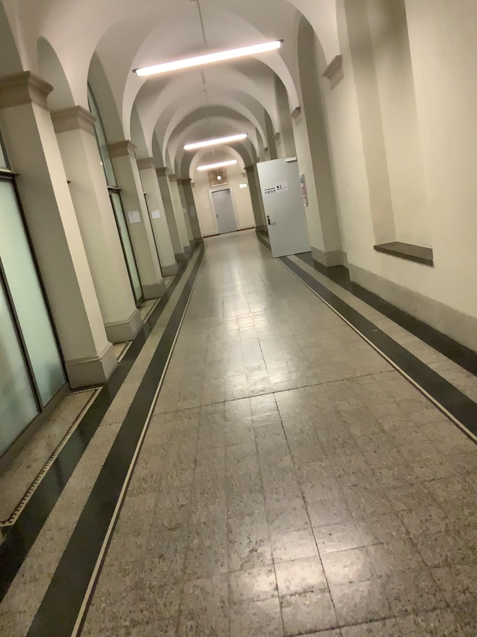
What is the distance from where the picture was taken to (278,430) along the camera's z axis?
3537 millimetres

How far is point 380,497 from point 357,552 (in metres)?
0.41

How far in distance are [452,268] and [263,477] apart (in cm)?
268

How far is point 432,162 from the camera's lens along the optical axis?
4.32m

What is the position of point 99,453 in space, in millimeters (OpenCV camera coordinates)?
(-979, 1001, 3738)

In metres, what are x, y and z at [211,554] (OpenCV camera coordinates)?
(-0.12, 1.11, 2.40)

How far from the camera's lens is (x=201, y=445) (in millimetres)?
3537

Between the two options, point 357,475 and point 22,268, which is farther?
point 22,268

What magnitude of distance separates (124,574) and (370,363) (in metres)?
2.76

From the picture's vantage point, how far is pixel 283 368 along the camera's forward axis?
4.74 meters

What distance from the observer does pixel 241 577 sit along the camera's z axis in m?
2.22

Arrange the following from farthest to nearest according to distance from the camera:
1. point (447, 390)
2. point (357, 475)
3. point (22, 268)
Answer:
point (22, 268)
point (447, 390)
point (357, 475)

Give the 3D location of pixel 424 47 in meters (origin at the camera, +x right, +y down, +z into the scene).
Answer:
(1.43, -2.02, 4.03)

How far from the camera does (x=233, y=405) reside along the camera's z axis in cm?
411

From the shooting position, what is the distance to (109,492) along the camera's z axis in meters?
3.15

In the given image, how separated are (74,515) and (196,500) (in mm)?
707

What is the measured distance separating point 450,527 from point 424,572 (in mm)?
298

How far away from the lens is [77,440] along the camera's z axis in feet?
13.3

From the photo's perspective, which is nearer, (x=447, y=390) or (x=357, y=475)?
(x=357, y=475)

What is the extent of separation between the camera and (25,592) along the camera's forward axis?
2.38 meters

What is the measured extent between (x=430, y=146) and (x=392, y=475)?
9.15 feet

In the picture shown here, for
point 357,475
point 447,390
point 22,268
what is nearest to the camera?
point 357,475
